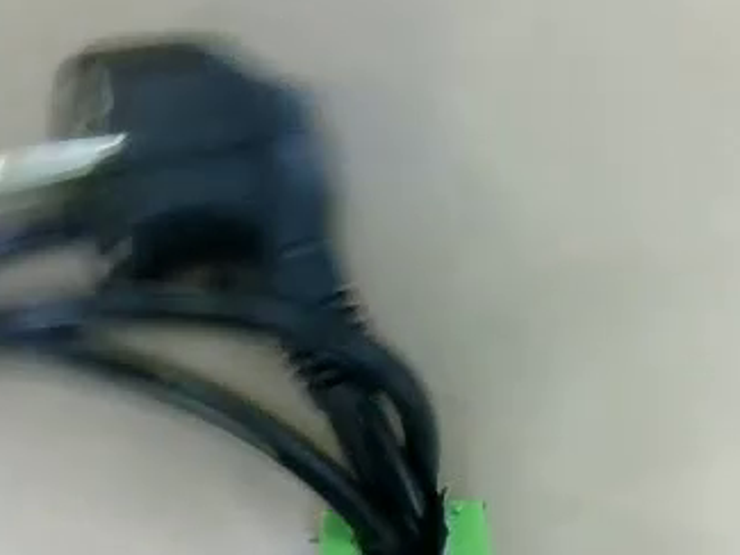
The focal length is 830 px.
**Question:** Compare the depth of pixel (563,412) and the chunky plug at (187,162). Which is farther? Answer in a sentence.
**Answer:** I think pixel (563,412).

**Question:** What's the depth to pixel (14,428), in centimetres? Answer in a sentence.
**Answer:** Pixel (14,428) sits about 14.7 cm away.

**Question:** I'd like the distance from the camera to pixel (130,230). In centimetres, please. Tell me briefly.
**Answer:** Estimated at 13.3 cm.

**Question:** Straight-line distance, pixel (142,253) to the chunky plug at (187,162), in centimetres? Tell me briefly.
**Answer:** Somewhere around 1.7 cm.

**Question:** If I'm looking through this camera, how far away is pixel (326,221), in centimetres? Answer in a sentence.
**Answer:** I'd say 14.0 cm.

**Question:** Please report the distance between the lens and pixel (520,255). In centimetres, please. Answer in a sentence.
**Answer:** It's roughly 15.2 cm from the lens.

